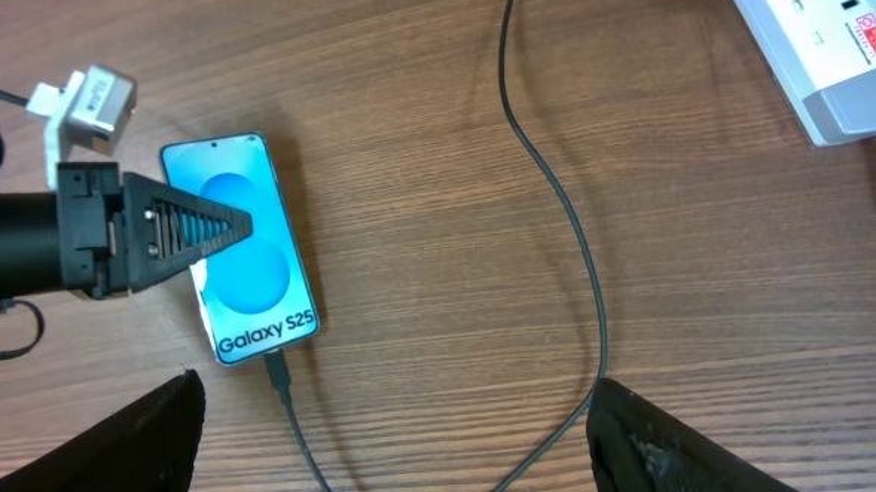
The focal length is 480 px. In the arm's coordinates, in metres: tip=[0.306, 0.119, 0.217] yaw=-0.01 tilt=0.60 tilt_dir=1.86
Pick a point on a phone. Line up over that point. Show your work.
Phone: at (256, 303)
Spot straight below the gripper: (464, 324)
Error right in the image: about -0.131 m
Error up in the image: about 0.012 m
Image right, in the arm's axes = (cos(yaw), sin(yaw)) = (cos(-0.01), sin(-0.01)) = (1.000, -0.010)
Image up, in the arm's axes = (-sin(yaw), cos(yaw)) = (0.010, 1.000)
Move = error right * image right + error up * image up = -0.131 * (1.000, -0.010) + 0.012 * (0.010, 1.000) = (-0.131, 0.013) m
New position = tip + move = (0.306, 0.119) + (-0.131, 0.013) = (0.175, 0.132) m
Distance to move = sqrt((-0.131)^2 + 0.013^2) = 0.132 m
Lined up already (within 0.02 m)? 0.132 >= 0.02, so no
